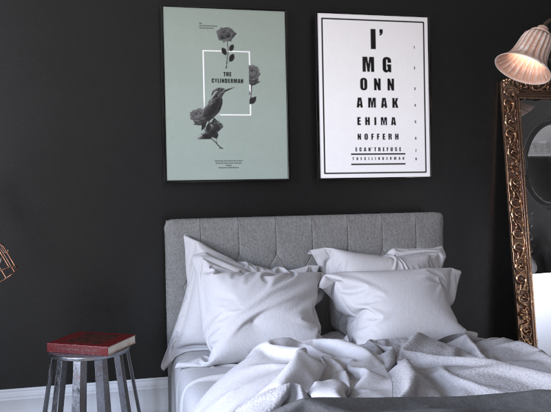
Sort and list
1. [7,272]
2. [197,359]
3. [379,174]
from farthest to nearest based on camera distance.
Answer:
[379,174]
[7,272]
[197,359]

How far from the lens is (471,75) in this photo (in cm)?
420

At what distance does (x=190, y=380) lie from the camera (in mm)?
2830

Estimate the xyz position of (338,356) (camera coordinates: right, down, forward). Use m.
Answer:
(0.27, 0.65, 2.67)

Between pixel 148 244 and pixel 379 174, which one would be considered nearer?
pixel 148 244

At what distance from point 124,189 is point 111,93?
0.58 m

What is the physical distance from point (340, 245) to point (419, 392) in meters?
1.63

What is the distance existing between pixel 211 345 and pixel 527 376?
145cm

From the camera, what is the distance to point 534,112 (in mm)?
4269

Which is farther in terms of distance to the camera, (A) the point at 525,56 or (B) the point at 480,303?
(B) the point at 480,303

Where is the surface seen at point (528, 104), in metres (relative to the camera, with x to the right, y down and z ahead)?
(1.73, -0.69, 4.26)

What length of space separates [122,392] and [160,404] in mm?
802

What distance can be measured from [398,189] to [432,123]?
51 centimetres

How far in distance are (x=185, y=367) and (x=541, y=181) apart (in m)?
2.74

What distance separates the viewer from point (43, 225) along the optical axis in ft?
11.6

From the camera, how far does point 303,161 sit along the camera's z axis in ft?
12.9

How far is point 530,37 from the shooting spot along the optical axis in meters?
3.48

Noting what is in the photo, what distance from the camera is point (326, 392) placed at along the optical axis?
2.09 m

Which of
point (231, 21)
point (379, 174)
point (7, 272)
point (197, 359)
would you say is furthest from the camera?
point (379, 174)

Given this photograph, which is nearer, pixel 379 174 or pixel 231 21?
pixel 231 21

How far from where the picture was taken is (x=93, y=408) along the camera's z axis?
11.8ft

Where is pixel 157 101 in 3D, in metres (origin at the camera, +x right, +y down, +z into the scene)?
(-0.72, -0.64, 3.69)

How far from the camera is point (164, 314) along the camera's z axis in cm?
371
